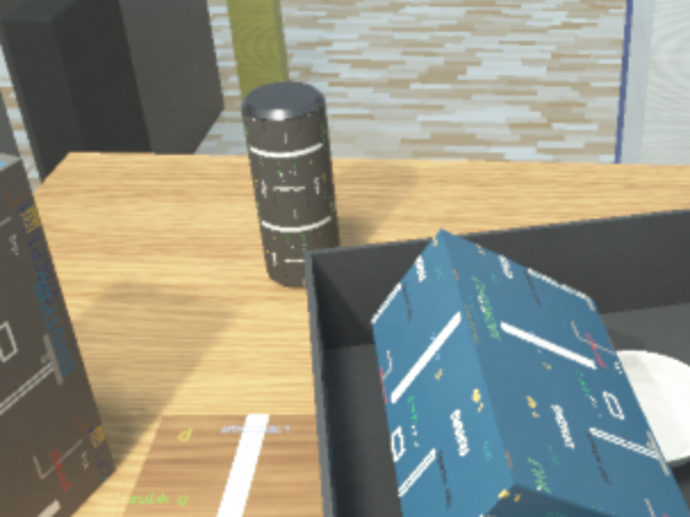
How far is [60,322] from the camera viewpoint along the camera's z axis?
48.0 cm

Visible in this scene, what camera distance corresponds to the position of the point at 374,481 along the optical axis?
510 mm

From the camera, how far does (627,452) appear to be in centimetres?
40.7

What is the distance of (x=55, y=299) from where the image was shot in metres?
0.474

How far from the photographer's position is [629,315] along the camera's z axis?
605mm

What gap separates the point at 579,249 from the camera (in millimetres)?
579

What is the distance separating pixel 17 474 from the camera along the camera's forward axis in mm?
477

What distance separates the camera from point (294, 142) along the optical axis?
23.80 inches
